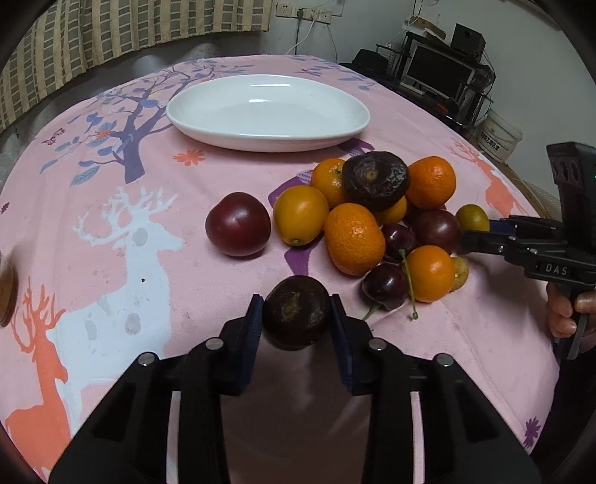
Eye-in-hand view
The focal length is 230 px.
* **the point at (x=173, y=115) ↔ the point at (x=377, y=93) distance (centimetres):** 41
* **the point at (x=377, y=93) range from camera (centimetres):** 39
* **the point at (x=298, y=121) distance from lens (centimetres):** 26
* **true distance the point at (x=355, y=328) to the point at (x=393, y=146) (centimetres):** 26
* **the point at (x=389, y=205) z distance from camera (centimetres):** 13
